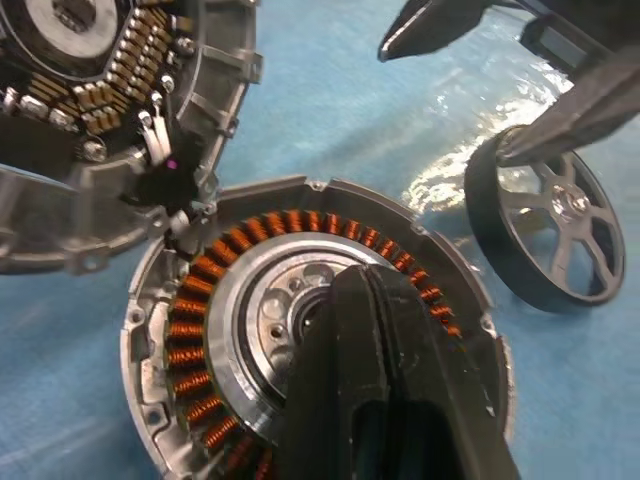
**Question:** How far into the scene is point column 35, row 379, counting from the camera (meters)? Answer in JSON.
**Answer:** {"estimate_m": 0.096}

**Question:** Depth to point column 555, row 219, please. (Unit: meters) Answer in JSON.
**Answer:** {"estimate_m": 0.156}

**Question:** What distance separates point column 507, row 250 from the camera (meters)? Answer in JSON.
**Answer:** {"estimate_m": 0.144}

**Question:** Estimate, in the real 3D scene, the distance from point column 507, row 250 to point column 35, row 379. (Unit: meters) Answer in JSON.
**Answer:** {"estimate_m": 0.150}

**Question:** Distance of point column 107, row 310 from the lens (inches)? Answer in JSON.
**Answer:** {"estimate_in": 4.4}

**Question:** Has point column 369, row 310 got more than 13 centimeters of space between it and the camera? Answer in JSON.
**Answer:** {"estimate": false}

